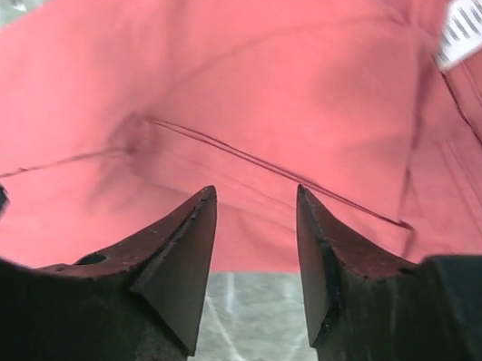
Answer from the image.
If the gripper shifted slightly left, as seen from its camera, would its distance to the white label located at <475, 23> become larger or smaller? larger
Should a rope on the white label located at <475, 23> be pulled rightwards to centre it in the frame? no
